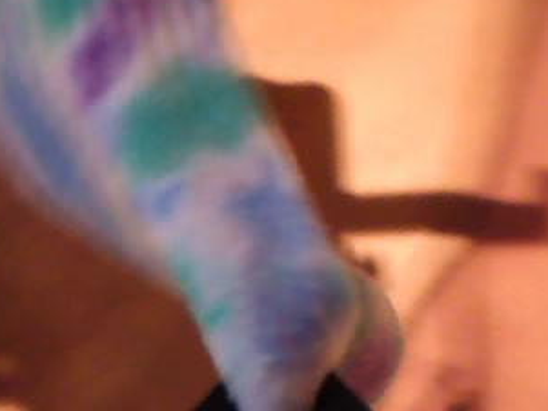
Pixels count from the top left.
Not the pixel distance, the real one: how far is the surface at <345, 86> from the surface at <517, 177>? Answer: Somewhere around 0.050 m.
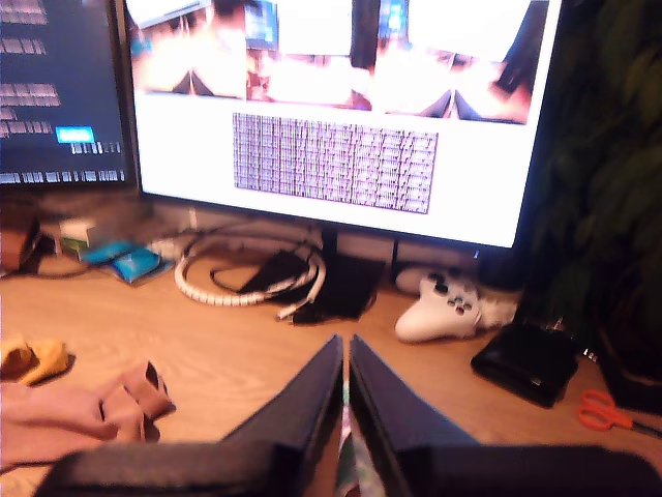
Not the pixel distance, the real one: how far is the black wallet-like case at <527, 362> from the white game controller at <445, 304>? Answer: Somewhere around 0.114 m.
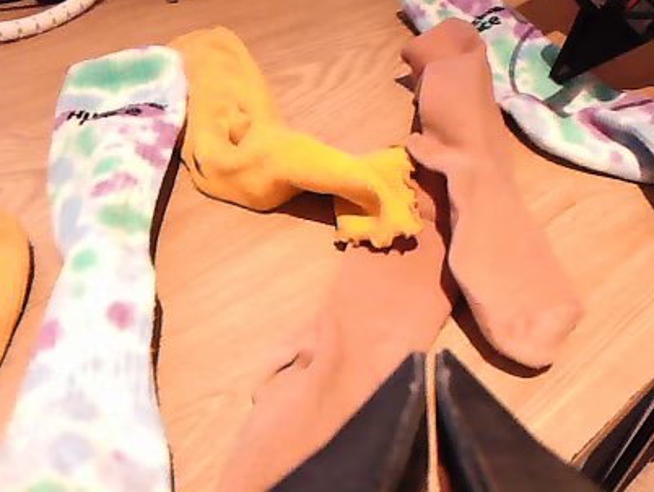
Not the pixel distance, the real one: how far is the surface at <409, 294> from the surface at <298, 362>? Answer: Somewhere around 0.067 m.
